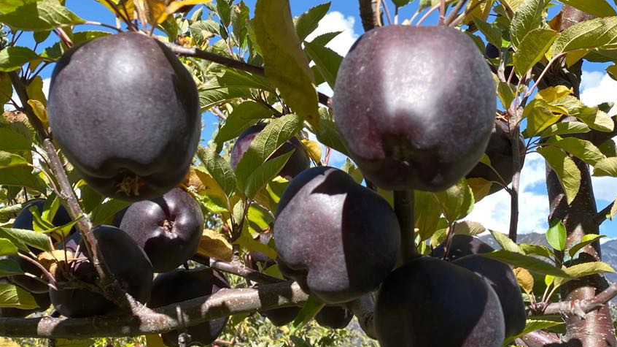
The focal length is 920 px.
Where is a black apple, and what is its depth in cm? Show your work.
Position in the image: (413, 107)
Endpoints: (401, 27), (429, 191)
Apparent size = sqrt((429 - 401)**2 + (191 - 27)**2) = 166 px
Real size ~ 7.8 cm
Depth = focal length * real size / apparent size = 920 * 7.8 / 166 = 43.2 cm
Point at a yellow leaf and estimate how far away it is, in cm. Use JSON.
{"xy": [284, 52], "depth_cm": 50.7}
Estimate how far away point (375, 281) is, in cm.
50.0
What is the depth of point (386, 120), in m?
0.429
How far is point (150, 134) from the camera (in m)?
0.461
